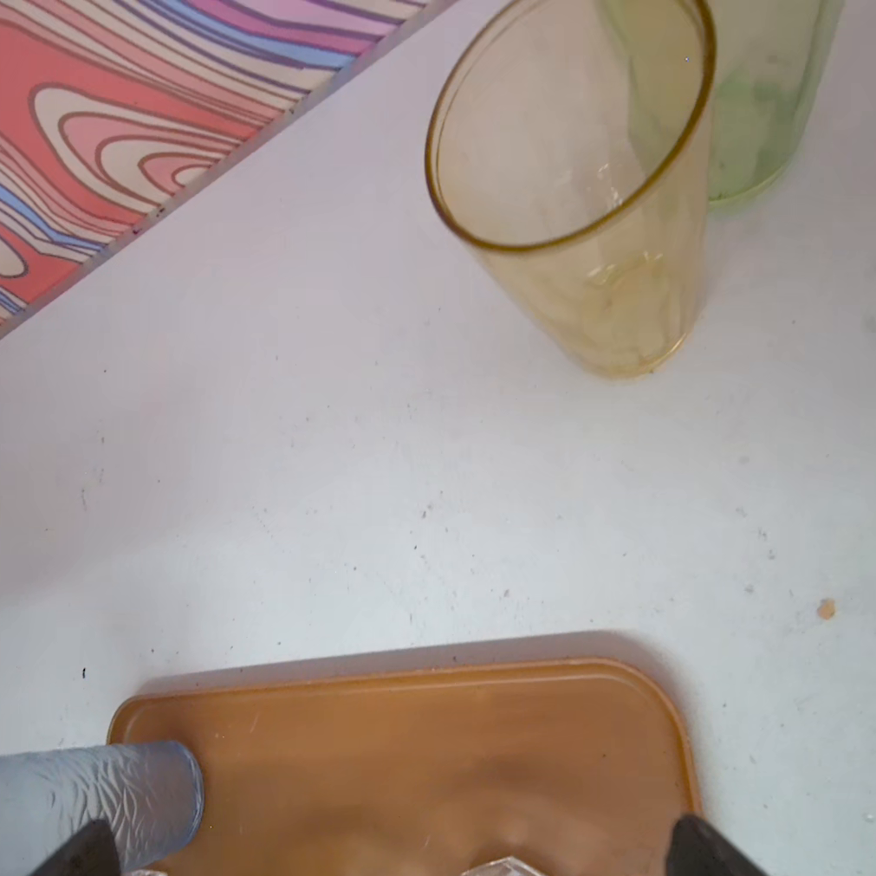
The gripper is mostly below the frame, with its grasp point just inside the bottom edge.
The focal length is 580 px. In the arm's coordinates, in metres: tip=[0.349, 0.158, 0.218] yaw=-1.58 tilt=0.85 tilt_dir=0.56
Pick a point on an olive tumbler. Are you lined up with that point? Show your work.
Olive tumbler: at (587, 243)
Where the gripper would land, going straight down: (610, 720)
Gap right in the image ≈ 0.029 m, after correcting for the viewing angle (in raw pixels, the point is left of the landing spot)
Gap up in the image ≈ 0.133 m
Image right, in the arm's axes = (cos(yaw), sin(yaw)) = (cos(-1.58), sin(-1.58)) = (-0.009, -1.000)
Image up, in the arm's axes = (-sin(yaw), cos(yaw)) = (1.000, -0.009)
Move = gap right · image right + gap up · image up = 0.029 · (-0.009, -1.000) + 0.133 · (1.000, -0.009) = (0.133, -0.030) m
Target = tip + move = (0.349, 0.158) + (0.133, -0.030) = (0.482, 0.128) m
Distance to move = √(0.133² + (-0.030)²) = 0.136 m
Lined up (within 0.02 m)? 0.136 ≥ 0.02, so no
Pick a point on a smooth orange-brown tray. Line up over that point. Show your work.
Smooth orange-brown tray: at (379, 781)
Where the gripper would land, going straight down: (610, 720)
Gap right in the image ≈ -0.123 m
Gap up in the image ≈ -0.035 m
Image right, in the arm's axes = (cos(yaw), sin(yaw)) = (cos(-1.58), sin(-1.58)) = (-0.009, -1.000)
Image up, in the arm's axes = (-sin(yaw), cos(yaw)) = (1.000, -0.009)
Move = gap right · image right + gap up · image up = -0.123 · (-0.009, -1.000) + (-0.035) · (1.000, -0.009) = (-0.034, 0.123) m
Target = tip + move = (0.349, 0.158) + (-0.034, 0.123) = (0.315, 0.281) m
Distance to move = √((-0.034)² + 0.123²) = 0.128 m
Already lined up (within 0.02 m)? 0.128 ≥ 0.02, so no
